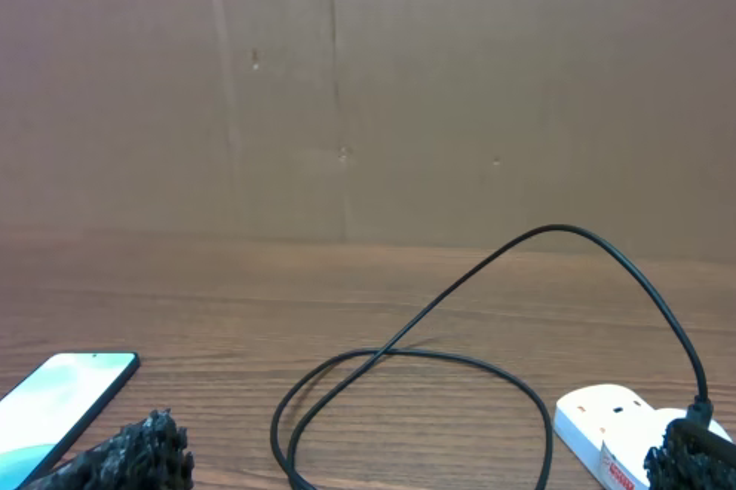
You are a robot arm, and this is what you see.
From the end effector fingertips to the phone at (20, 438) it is 36.8 centimeters.
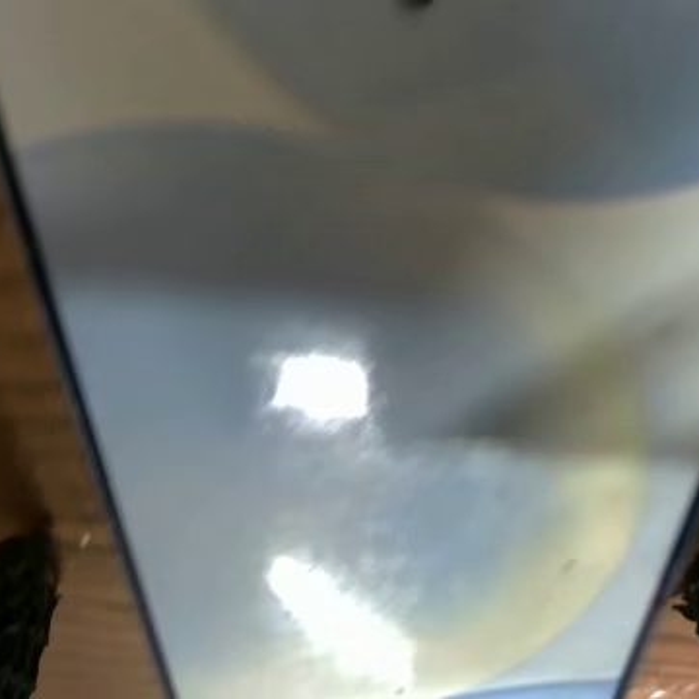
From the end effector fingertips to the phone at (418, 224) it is 5.5 centimeters.
